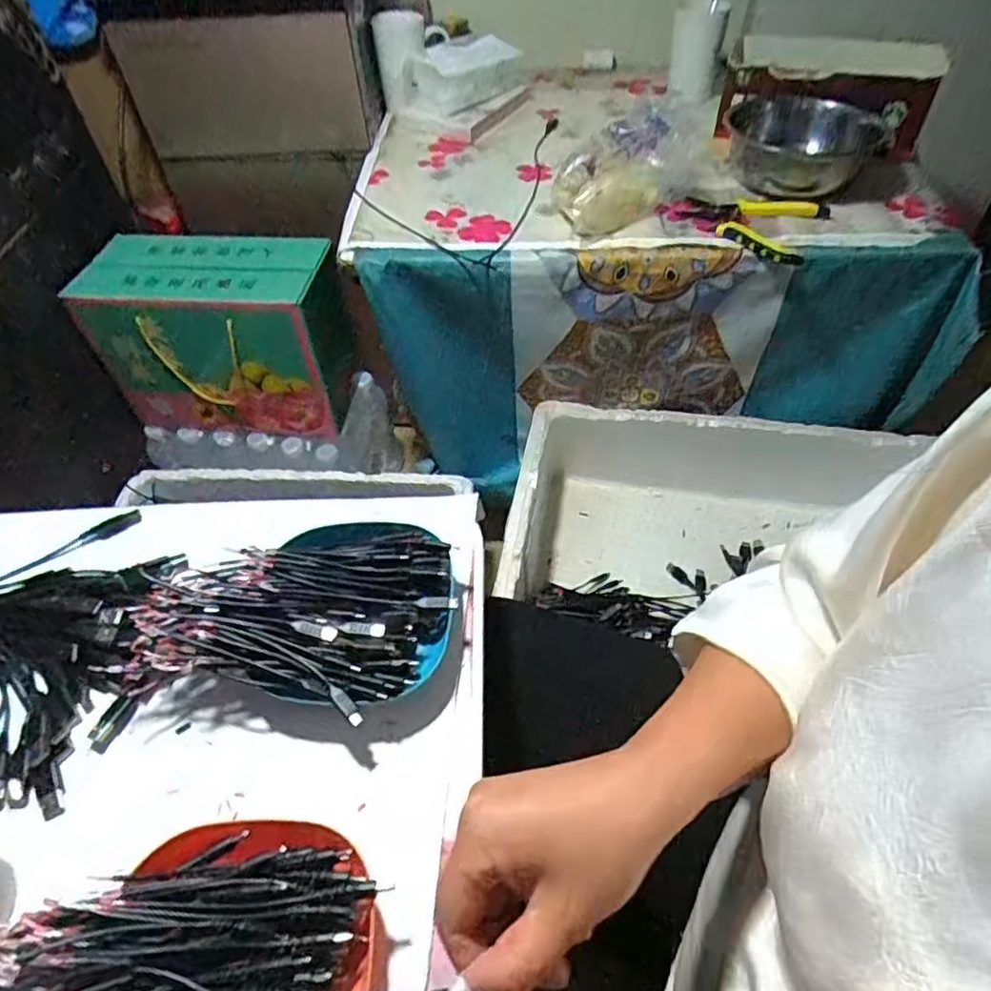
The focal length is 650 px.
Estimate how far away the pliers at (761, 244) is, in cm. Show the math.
Edges: (683, 213), (830, 218)
True span parallel to the image plane ≈ 17.1 cm
Span in pixels = √((830 - 683)² + (218 - 213)²) = 147 px
Distance from the camera = focal length × true span / span in pixels = 650 × 17.1 / 147 = 75.6 cm
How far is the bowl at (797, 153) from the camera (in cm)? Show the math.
Edges: (730, 141), (888, 141)
True span parallel to the image plane ≈ 19.9 cm
Span in pixels = 888 - 730 = 158 px
Distance from the camera = focal length × true span / span in pixels = 650 × 19.9 / 158 = 81.9 cm
